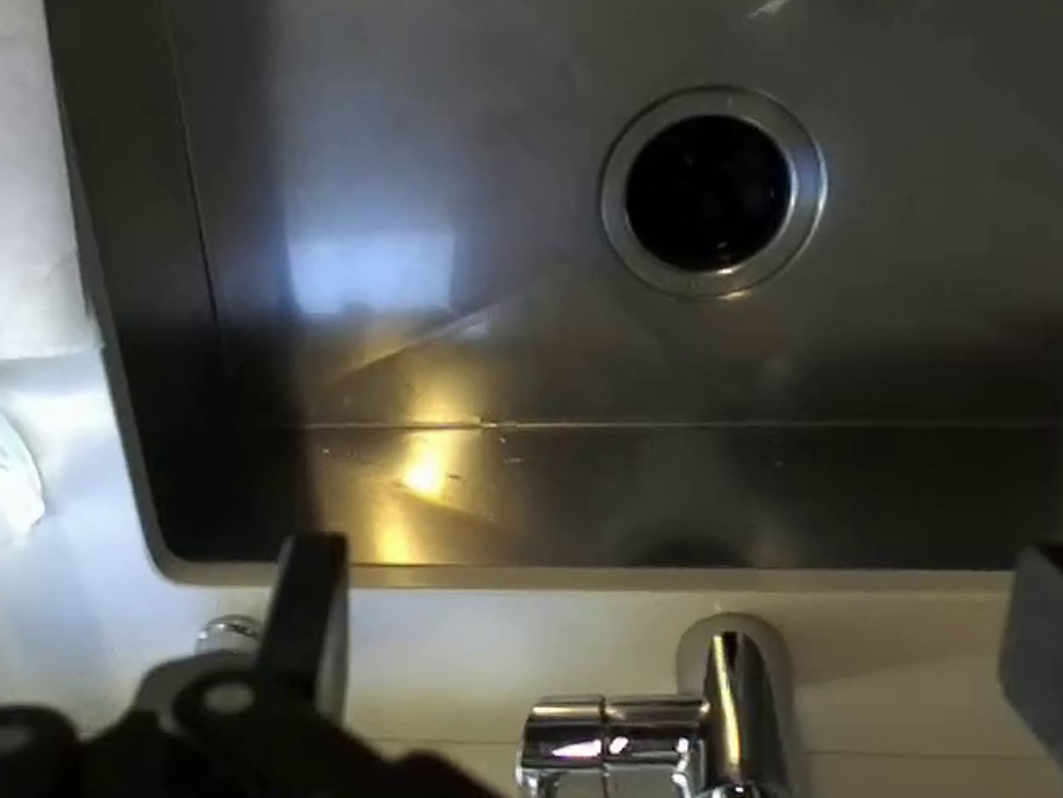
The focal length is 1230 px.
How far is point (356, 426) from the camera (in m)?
0.760
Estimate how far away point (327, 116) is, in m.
0.663
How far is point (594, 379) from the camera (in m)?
0.726
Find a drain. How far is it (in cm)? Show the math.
Pixel: (715, 168)
Edge pixels: (602, 191), (820, 191)
Apparent span = 820 - 602 = 218 px
True span ≈ 11.6 cm
Depth = focal length · true span / apparent span = 1230 · 11.6 / 218 = 65.4 cm
